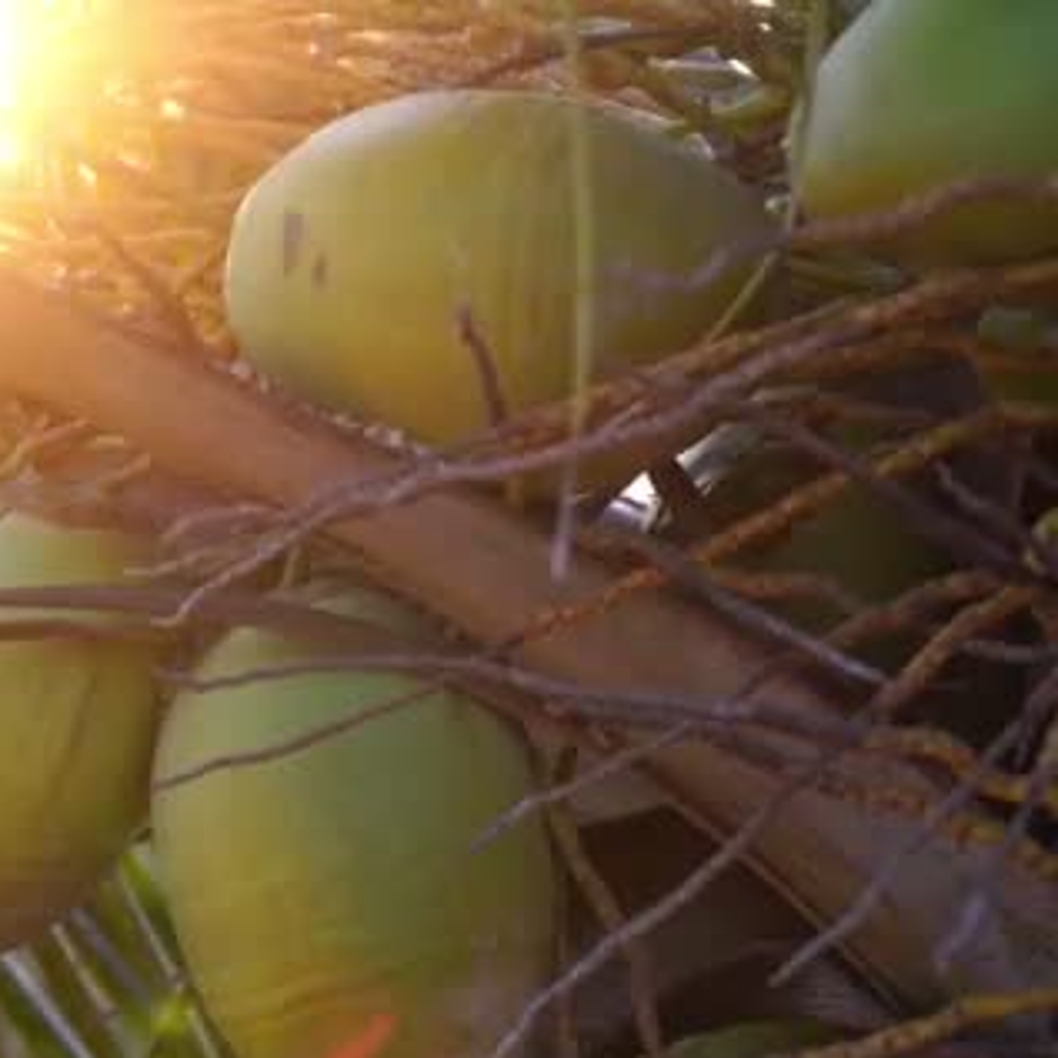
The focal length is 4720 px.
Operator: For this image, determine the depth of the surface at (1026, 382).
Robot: 2.08m
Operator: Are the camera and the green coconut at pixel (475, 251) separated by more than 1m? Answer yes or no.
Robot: Yes
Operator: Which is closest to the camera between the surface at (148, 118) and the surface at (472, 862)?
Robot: The surface at (472, 862)
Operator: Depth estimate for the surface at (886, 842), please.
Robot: 2.05m
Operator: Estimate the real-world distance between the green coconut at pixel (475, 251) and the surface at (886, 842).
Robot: 0.31m
